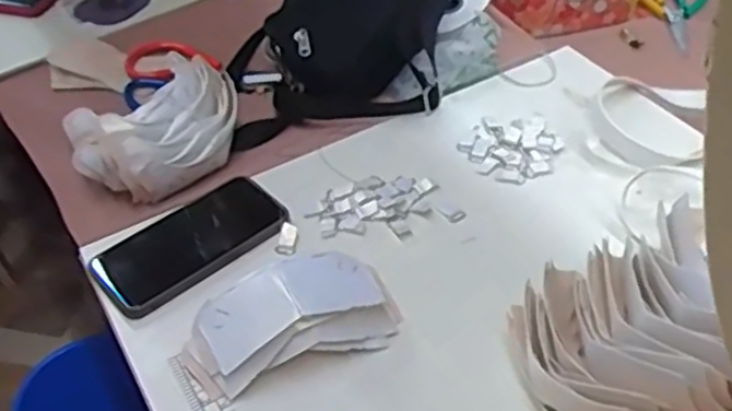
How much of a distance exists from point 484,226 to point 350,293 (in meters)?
0.159

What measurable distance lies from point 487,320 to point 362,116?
0.263 meters

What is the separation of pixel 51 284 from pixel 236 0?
93.4cm

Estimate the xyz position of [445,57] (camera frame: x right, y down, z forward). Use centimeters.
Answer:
(8.1, -15.2, 80.1)

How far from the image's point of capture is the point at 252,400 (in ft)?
1.767

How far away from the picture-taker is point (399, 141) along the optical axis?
0.729m

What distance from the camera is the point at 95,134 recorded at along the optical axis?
0.715 meters

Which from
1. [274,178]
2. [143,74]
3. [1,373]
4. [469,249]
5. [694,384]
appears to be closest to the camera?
[694,384]

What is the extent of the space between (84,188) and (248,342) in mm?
315

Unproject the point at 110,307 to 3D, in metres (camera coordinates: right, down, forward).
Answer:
(-0.194, 0.078, 0.595)

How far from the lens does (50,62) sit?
84.2 centimetres

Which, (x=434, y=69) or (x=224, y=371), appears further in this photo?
(x=434, y=69)

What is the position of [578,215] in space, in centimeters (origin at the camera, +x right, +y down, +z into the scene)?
(17.9, 0.9, 66.0)

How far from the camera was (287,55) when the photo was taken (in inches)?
31.95

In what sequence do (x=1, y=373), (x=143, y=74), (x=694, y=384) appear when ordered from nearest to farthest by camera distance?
(x=694, y=384) → (x=143, y=74) → (x=1, y=373)

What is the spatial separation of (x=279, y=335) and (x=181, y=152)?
0.251 meters

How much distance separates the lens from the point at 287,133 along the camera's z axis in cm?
79.4

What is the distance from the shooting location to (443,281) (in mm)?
613

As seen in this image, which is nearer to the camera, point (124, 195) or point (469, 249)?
point (469, 249)

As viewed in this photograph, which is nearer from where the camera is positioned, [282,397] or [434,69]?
[282,397]

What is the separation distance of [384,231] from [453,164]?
0.101m

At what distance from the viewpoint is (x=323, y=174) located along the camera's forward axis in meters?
0.700

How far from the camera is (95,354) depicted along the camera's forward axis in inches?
50.95
